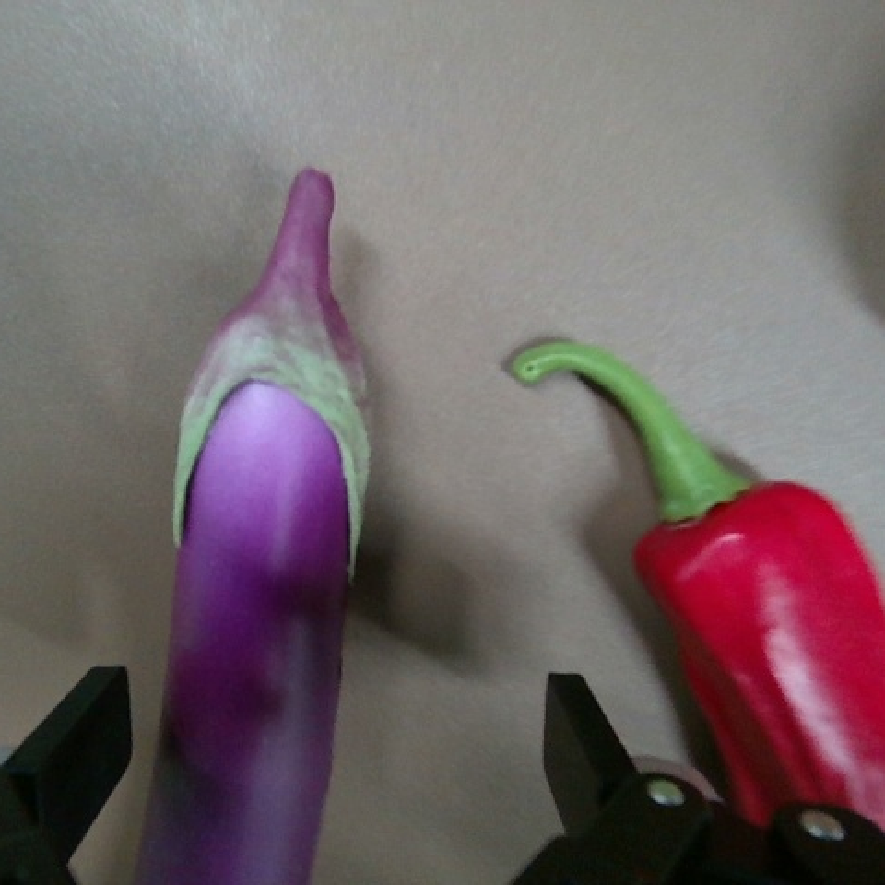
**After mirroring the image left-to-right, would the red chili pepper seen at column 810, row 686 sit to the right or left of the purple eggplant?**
left

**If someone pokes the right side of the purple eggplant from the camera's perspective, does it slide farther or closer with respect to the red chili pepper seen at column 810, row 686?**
farther

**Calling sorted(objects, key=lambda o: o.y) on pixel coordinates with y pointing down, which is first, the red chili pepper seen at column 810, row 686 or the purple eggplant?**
the purple eggplant

